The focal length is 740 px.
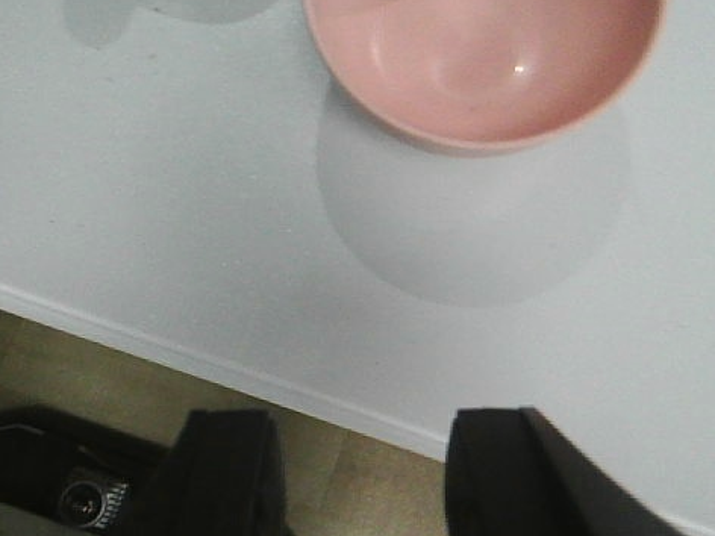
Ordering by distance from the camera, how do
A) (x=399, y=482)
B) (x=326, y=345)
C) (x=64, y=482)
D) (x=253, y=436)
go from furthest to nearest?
(x=399, y=482)
(x=64, y=482)
(x=326, y=345)
(x=253, y=436)

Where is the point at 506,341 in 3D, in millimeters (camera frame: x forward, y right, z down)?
(312, 62, 31)

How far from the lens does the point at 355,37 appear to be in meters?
0.311

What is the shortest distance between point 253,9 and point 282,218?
0.099 meters

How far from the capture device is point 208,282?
31.3 cm

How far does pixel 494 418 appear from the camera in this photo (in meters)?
0.110

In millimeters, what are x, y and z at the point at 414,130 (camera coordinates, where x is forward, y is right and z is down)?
(266, 20, -49)

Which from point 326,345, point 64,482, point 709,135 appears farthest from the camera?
point 64,482

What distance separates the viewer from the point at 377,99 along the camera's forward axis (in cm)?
31.5

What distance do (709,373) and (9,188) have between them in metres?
0.303

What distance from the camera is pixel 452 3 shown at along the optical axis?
32.9cm

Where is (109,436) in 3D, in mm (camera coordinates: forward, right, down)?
(1049, -348, 237)

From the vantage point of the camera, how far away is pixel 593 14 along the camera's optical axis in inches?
12.19

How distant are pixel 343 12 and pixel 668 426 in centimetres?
21.3

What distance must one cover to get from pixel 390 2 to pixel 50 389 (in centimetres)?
91.5

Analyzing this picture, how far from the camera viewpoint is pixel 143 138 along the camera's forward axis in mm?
325

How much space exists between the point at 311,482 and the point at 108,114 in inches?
32.49

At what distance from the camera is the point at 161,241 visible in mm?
316

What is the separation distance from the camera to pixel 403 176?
325 mm

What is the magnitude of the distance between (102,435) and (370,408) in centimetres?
84.9

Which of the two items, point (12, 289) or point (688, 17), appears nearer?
point (12, 289)

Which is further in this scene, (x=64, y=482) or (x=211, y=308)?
(x=64, y=482)

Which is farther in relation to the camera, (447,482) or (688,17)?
(688,17)
